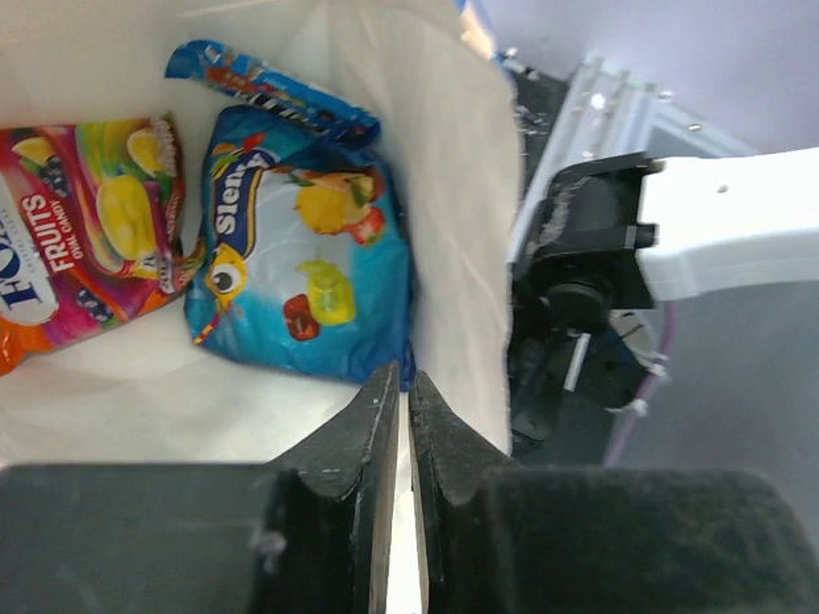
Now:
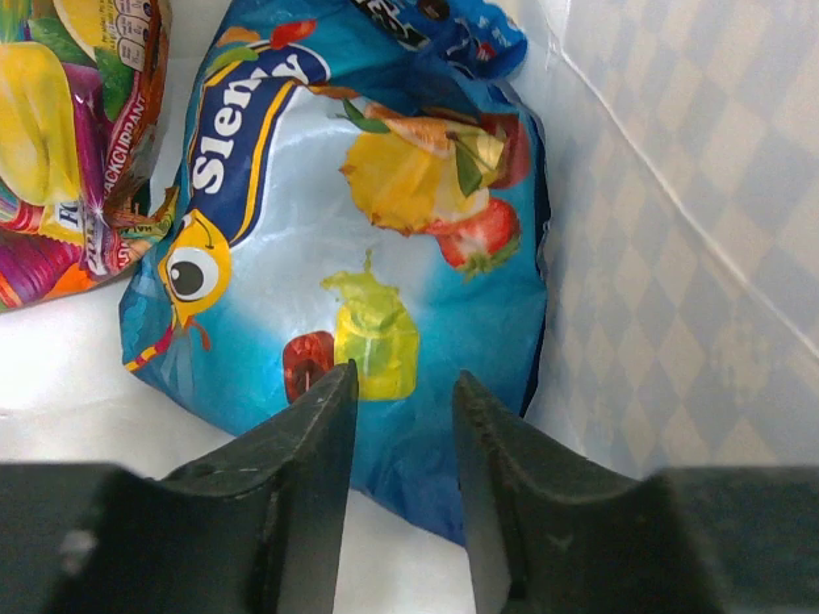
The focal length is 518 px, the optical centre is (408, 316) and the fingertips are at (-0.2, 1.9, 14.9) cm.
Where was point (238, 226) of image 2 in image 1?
[246, 248]
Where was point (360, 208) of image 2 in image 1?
[308, 226]
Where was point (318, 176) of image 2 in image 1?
[283, 214]
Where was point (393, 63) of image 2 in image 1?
[310, 146]
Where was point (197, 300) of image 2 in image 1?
[231, 291]
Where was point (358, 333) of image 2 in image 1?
[320, 291]
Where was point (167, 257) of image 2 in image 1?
[210, 272]
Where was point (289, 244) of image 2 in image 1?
[274, 252]
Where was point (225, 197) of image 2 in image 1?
[237, 234]
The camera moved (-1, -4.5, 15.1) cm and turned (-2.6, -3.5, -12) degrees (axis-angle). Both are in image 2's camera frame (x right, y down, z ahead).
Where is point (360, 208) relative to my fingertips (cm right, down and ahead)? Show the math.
Same point in image 1: (308, 226)
Lens distortion: small
With the camera's turn undone = (308, 226) rotated by (2.6, 3.5, 12) degrees = (363, 187)
Parallax in y = 187 - 208 = -21 px
Pixels from centre = 187 - 316 = -129 px
Depth = (focal length * move down - pixels from centre * move ahead) / parallax = (518 * (-4.5) - (-129) * 15.1) / (-21) = (-2331 - (-1947.9)) / (-21) = -383.1 / (-21) = 18.2 cm
Right of the camera = (x - centre x) * depth / focal length = (360 - 408) * 18.2 / 518 = -1.7 cm
Down from the camera = (y - centre y) * depth / focal length = (208 - 316) * 18.2 / 518 = -3.8 cm
Offset = (right, down, depth) - fingertips = (-1.7, -3.8, 18.2) - (-0.2, 1.9, 14.9) = (-1.5, -5.7, 3.3) cm
Is that point where the fingertips would close? no
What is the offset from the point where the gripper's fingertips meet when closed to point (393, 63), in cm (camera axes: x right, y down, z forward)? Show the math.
Same point in image 1: (310, 146)
Lens distortion: small
With the camera's turn undone = (310, 146) rotated by (2.6, 3.5, 12) degrees = (381, 107)
Parallax in y = 107 - 63 = 44 px
Pixels from centre = 107 - 316 = -209 px
Depth = (focal length * move down - pixels from centre * move ahead) / parallax = (518 * (-4.5) - (-209) * 15.1) / 44 = (-2331 - (-3155.9)) / 44 = 824.9 / 44 = 18.7 cm
Right of the camera = (x - centre x) * depth / focal length = (393 - 408) * 18.7 / 518 = -0.5 cm
Down from the camera = (y - centre y) * depth / focal length = (63 - 316) * 18.7 / 518 = -9.1 cm
Offset = (right, down, depth) - fingertips = (-0.5, -9.1, 18.7) - (-0.2, 1.9, 14.9) = (-0.3, -11.0, 3.8) cm
Is that point where the fingertips would close? no
